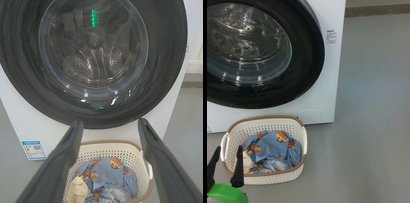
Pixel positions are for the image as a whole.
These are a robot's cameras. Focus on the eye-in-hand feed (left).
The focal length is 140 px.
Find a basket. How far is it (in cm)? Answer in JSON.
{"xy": [114, 149], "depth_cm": 55.2}
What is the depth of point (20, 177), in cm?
52.4
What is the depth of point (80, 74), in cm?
45.7
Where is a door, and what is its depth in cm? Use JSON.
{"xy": [92, 59], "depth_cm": 43.9}
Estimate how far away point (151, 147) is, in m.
0.08
